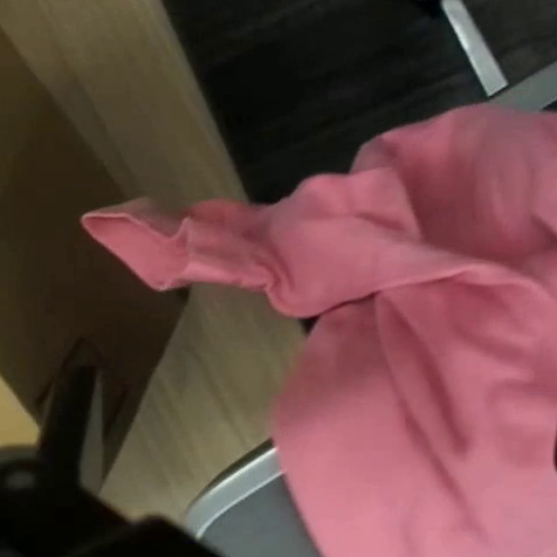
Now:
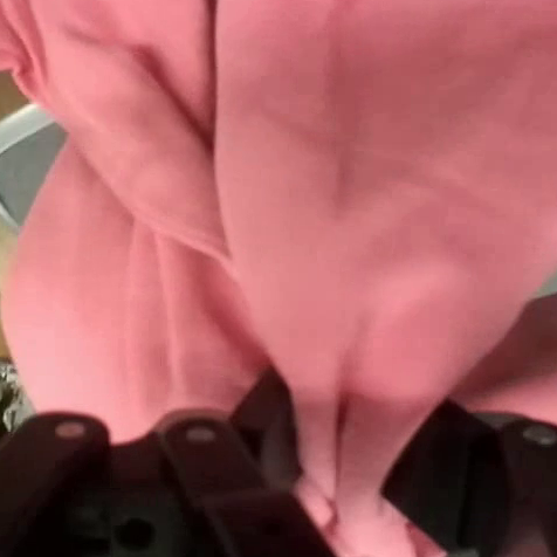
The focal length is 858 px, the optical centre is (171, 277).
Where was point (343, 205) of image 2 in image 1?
out of view
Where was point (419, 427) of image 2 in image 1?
on the gripper
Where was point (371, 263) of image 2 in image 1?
out of view
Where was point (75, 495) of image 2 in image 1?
on the gripper
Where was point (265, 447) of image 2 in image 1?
on the gripper
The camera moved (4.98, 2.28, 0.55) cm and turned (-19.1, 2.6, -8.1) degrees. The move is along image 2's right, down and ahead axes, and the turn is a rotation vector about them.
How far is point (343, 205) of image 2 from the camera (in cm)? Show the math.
In image 1: out of view, so can't triangulate
Depth by eye ≈ 15.4 cm
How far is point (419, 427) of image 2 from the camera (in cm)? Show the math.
In image 1: it moves with the camera, so can't triangulate
Depth by eye ≈ 13.3 cm
